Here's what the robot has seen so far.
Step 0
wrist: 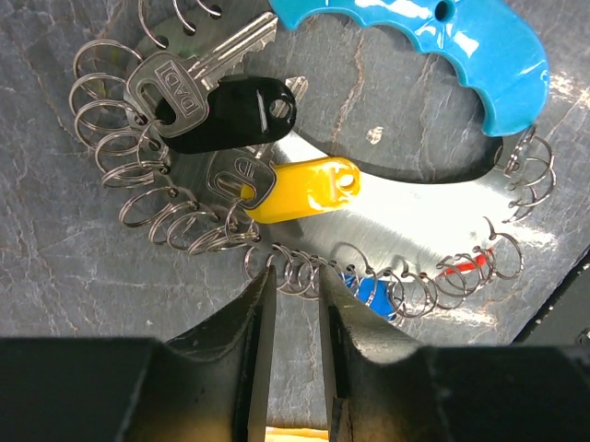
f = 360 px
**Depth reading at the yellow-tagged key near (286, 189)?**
141 mm

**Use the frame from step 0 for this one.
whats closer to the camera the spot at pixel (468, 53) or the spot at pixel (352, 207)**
The spot at pixel (468, 53)

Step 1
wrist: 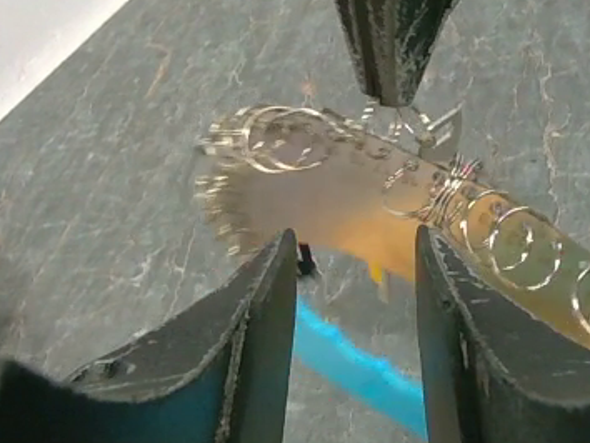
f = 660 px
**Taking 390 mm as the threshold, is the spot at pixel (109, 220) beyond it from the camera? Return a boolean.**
True

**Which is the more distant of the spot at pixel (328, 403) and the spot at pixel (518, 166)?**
The spot at pixel (518, 166)

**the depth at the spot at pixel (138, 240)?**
493 mm

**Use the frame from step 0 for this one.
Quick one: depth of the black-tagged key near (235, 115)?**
121 mm

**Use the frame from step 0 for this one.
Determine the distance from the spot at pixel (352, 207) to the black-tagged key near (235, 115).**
66 mm

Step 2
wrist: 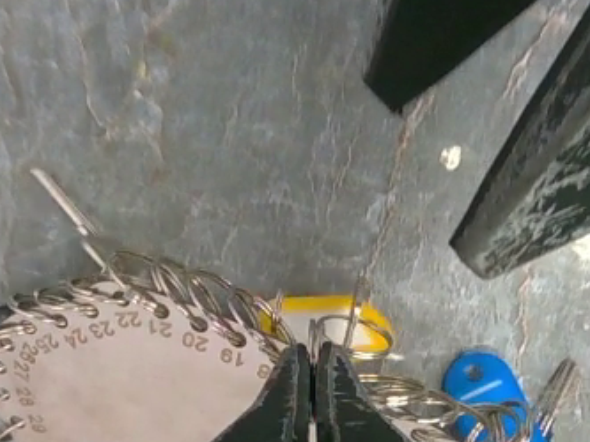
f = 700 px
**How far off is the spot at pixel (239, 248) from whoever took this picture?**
221 mm

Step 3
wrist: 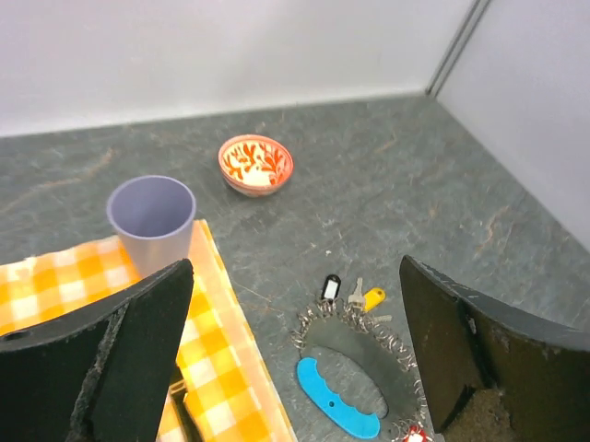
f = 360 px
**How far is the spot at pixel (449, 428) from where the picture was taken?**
101 mm

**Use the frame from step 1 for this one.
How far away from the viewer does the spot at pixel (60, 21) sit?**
772 mm

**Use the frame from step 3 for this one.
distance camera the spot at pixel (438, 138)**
804 mm

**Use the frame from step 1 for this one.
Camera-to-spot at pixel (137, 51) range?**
704 mm

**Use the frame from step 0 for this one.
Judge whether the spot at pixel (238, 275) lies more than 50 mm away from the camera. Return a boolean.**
True

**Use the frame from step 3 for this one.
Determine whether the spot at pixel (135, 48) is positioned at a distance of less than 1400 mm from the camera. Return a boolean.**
True

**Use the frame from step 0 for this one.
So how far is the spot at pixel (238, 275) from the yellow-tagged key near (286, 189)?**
38 mm

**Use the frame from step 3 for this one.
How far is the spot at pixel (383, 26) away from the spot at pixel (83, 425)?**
829 mm

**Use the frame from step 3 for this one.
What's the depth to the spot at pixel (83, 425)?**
76 mm

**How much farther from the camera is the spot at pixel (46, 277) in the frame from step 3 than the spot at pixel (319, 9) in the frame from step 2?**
207 mm

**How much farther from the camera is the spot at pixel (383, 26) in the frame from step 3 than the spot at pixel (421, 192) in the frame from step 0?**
577 mm

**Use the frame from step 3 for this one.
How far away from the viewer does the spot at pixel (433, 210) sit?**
656 mm

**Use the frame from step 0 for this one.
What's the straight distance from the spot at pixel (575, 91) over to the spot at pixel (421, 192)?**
76 mm

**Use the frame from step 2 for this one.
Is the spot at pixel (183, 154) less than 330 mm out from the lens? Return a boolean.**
True

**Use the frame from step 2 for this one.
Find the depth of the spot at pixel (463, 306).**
219 mm

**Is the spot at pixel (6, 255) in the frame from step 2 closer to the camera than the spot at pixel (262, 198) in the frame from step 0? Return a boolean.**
False

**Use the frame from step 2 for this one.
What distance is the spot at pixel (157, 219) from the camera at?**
222 mm

